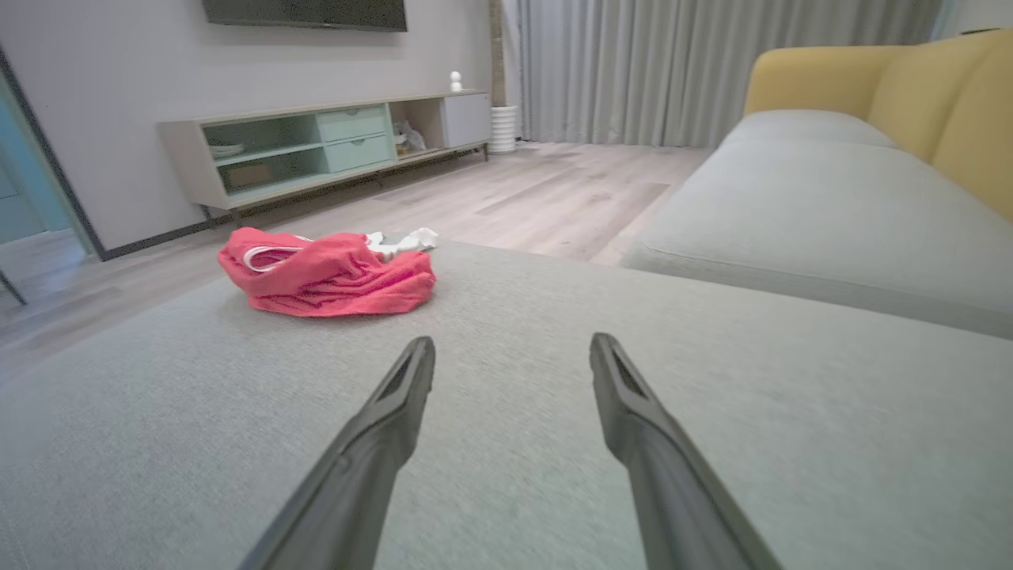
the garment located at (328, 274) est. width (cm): 7.3
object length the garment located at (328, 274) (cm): 19.7
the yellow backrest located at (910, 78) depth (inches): 54.8
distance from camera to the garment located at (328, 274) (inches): 14.0
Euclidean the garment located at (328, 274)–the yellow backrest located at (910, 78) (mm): 2173
